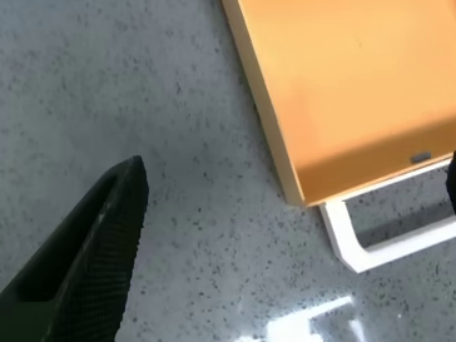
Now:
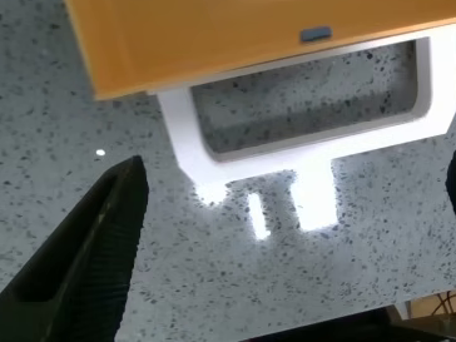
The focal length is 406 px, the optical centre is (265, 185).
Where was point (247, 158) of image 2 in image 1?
[387, 246]
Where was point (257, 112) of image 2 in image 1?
[378, 219]
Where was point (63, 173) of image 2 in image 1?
[243, 281]
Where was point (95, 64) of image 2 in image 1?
[300, 187]
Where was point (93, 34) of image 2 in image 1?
[290, 172]
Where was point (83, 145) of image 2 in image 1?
[258, 258]
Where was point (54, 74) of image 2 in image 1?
[239, 208]
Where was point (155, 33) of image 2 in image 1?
[306, 173]
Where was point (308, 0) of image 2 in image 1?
[400, 142]
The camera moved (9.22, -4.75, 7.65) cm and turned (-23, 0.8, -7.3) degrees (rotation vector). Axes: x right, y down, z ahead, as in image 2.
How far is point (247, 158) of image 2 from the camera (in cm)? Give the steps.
In image 1: (387, 246)
Lens distortion: small
With the camera's turn undone = (387, 246) rotated by (23, -0.8, 7.3) degrees = (384, 96)
Parallax in x = 384 - 247 = 137 px
Pixels from centre = 384 - 265 = 119 px
Depth = (focal length * move right - pixels from centre * move ahead) / parallax = (406 * 9.22 - 119 * 7.65) / 137 = (3743.32 - 910.35) / 137 = 2832.97 / 137 = 20.7 cm
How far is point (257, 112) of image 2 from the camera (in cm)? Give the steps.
In image 1: (378, 219)
Lens distortion: small
With the camera's turn undone = (378, 219) rotated by (23, -0.8, 7.3) degrees = (382, 67)
Parallax in x = 382 - 257 = 125 px
Pixels from centre = 382 - 265 = 117 px
Depth = (focal length * move right - pixels from centre * move ahead) / parallax = (406 * 9.22 - 117 * 7.65) / 125 = (3743.32 - 895.05) / 125 = 2848.27 / 125 = 22.8 cm
